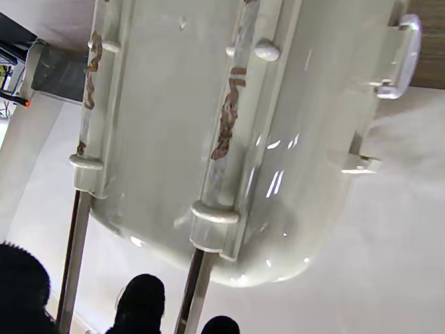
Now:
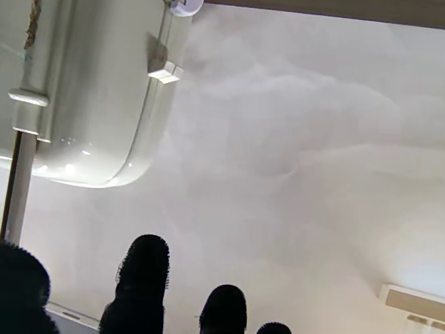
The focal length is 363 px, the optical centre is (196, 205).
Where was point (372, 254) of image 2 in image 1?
out of view
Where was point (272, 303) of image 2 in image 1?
out of view
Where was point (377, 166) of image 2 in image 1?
out of view
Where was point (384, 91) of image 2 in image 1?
out of view
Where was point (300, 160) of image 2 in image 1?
out of view
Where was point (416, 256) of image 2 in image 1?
out of view
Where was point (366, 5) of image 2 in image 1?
out of view
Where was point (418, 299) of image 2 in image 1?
out of view
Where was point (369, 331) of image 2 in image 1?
out of view
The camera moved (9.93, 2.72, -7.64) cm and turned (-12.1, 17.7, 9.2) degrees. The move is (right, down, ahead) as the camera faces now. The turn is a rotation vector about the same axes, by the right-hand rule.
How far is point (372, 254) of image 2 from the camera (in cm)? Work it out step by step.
Same point in image 1: out of view, so can't triangulate
Depth ≈ 47.1 cm
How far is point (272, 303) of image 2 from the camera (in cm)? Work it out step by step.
Same point in image 1: out of view, so can't triangulate
Depth ≈ 50.3 cm
